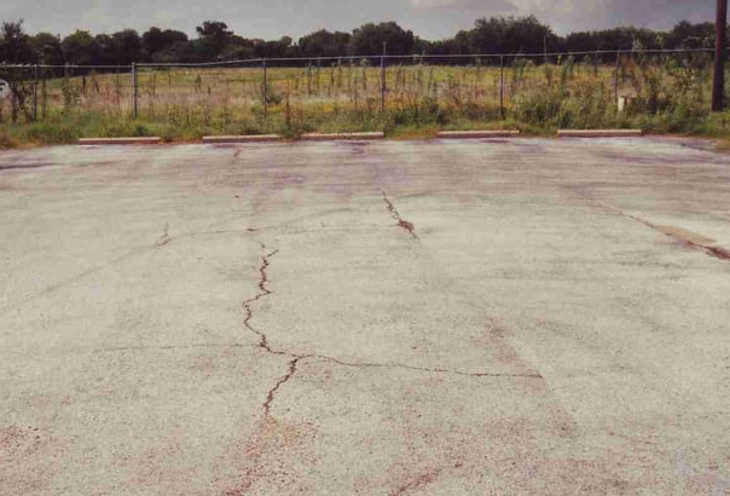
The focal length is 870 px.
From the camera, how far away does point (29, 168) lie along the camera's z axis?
1726cm

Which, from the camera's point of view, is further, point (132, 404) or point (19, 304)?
point (19, 304)

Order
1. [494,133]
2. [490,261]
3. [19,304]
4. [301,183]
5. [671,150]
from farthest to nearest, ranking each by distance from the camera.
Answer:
[494,133], [671,150], [301,183], [490,261], [19,304]

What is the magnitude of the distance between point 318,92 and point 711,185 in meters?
20.8

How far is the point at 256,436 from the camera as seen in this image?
4.84m

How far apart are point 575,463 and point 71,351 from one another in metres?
3.65

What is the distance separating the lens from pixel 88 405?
527 centimetres

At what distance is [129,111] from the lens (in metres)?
26.3

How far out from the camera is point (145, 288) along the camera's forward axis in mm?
8028

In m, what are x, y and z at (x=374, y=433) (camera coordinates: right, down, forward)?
(0.05, 1.03, 4.89)

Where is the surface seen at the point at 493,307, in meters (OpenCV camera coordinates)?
(1.07, 0.50, 7.36)

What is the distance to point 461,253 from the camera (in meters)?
9.34

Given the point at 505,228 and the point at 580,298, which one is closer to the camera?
the point at 580,298

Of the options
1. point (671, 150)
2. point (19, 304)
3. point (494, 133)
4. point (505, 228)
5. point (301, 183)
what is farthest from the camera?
point (494, 133)

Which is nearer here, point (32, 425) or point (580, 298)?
point (32, 425)

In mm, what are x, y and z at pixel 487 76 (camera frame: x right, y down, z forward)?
(5786, -8085, 41410)

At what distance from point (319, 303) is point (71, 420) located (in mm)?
2865

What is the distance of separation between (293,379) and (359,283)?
254 centimetres

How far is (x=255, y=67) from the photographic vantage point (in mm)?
33878

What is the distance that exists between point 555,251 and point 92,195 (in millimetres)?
7648

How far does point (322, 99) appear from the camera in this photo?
3049 cm

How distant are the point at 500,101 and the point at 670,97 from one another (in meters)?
4.74

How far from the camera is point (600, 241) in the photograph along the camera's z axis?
9954 millimetres
